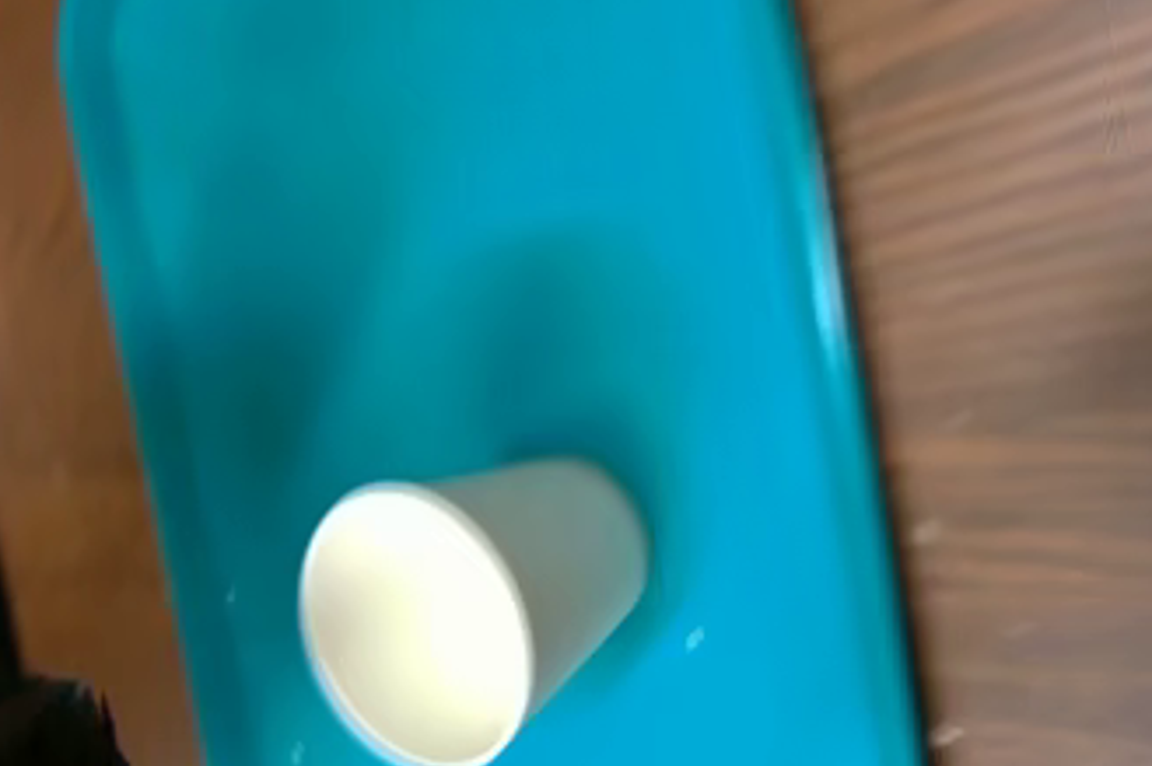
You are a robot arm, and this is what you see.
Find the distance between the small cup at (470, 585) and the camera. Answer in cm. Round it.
Roughly 29 centimetres.
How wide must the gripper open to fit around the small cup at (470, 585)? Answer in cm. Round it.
Roughly 10 centimetres.
